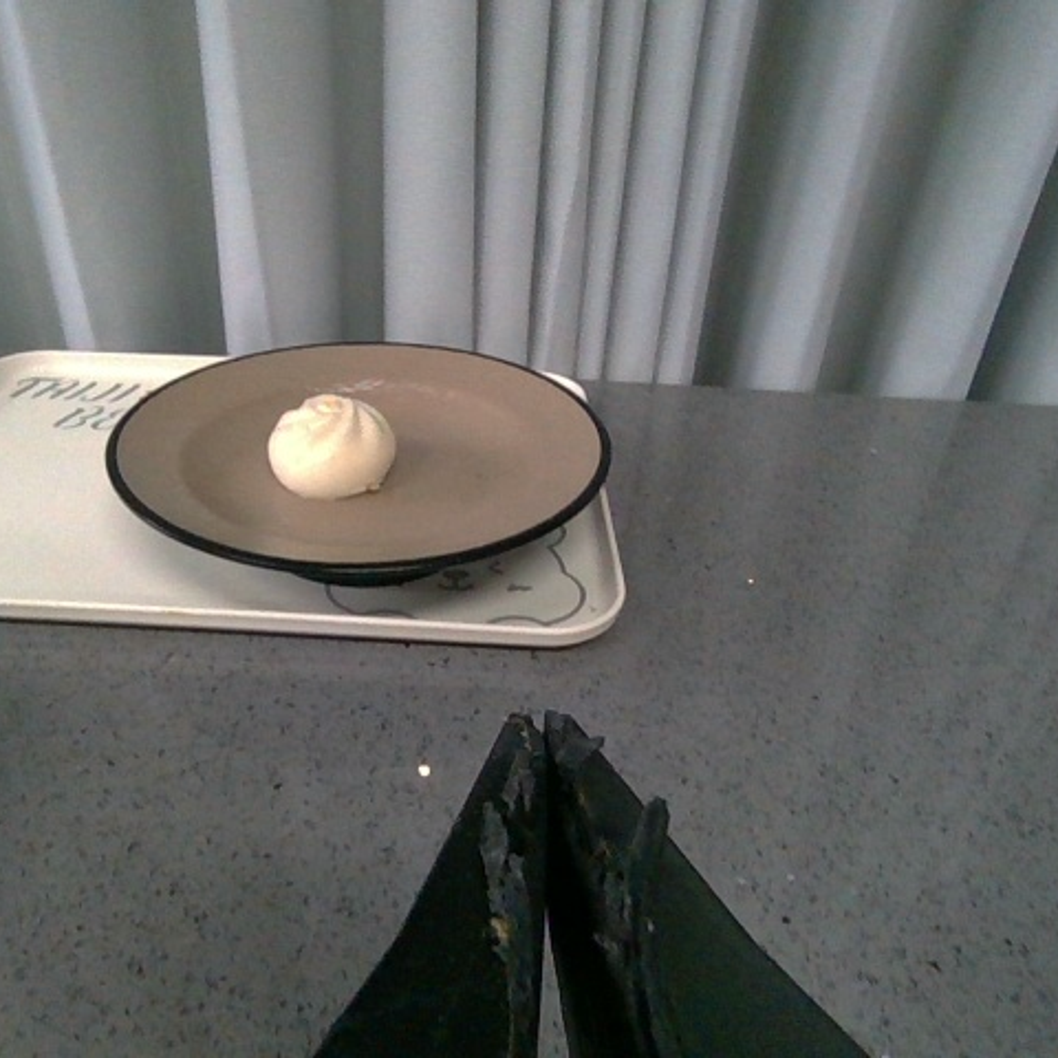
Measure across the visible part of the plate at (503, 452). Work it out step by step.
True size: about 21.7 cm
Edge pixels: (106, 463), (609, 463)
Size in pixels = 609 - 106 = 503 px
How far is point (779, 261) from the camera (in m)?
0.57
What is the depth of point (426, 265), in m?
0.56
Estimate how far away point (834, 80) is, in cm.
49.8
